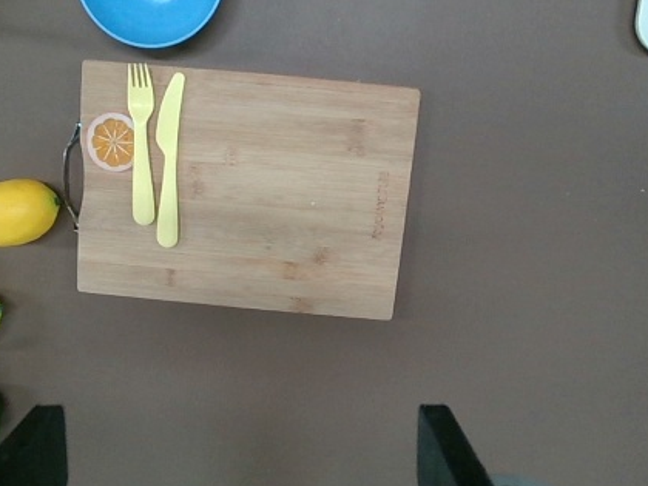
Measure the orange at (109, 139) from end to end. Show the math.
Physical span ≈ 5.6 cm
Edge pixels: (109, 113), (109, 170)
Apparent span = 170 - 113 = 57 px
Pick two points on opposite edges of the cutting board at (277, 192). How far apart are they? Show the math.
Physical span ≈ 32.3 cm
Edge pixels: (84, 175), (406, 204)
Apparent span = sqrt((406 - 84)^2 + (204 - 175)^2) = 323 px
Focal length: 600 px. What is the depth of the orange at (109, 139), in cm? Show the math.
Distance from the camera = focal length * physical span / apparent span = 600 * 5.6 / 57 = 58.9 cm
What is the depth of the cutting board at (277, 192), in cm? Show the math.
Distance from the camera = focal length * physical span / apparent span = 600 * 32.3 / 323 = 60.0 cm
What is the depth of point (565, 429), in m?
0.650
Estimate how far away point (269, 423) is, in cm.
65.4
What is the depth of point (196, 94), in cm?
58.0
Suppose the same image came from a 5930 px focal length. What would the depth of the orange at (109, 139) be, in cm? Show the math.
Distance from the camera = focal length * physical span / apparent span = 5930 * 5.6 / 57 = 582.6 cm
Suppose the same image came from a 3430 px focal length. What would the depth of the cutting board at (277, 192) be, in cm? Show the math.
Distance from the camera = focal length * physical span / apparent span = 3430 * 32.3 / 323 = 343.0 cm
